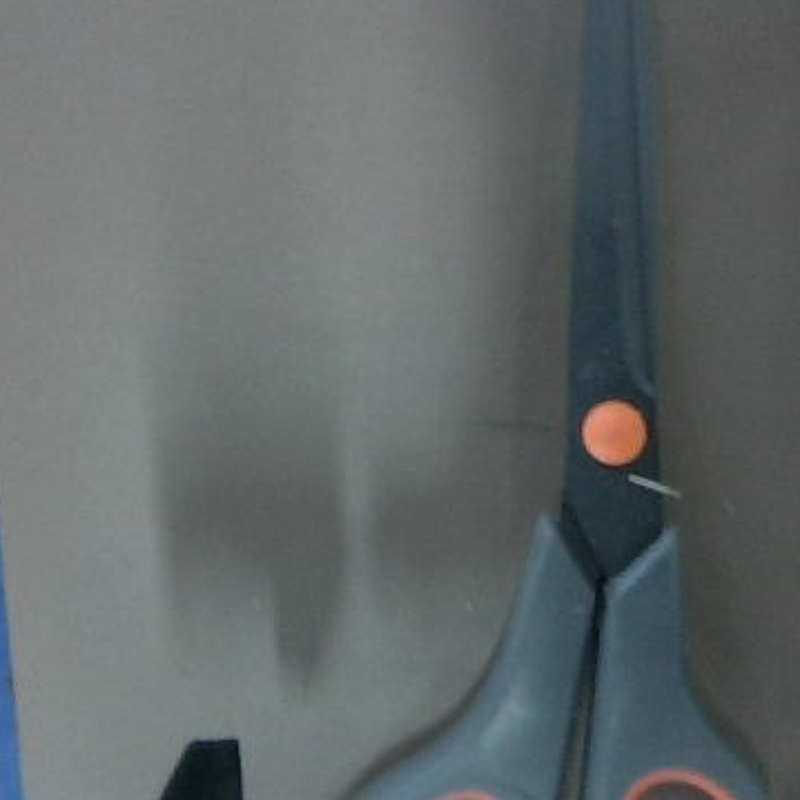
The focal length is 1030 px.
To place the handle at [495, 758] at the orange pivot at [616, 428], the robot would have to move it horizontally to the right in the image.
With respect to the blade, the handle is positioned to the left in the frame.
In this shot, the vertical image direction of the blade with respect to the handle is up.
In this shot, the vertical image direction of the handle with respect to the orange pivot is down.
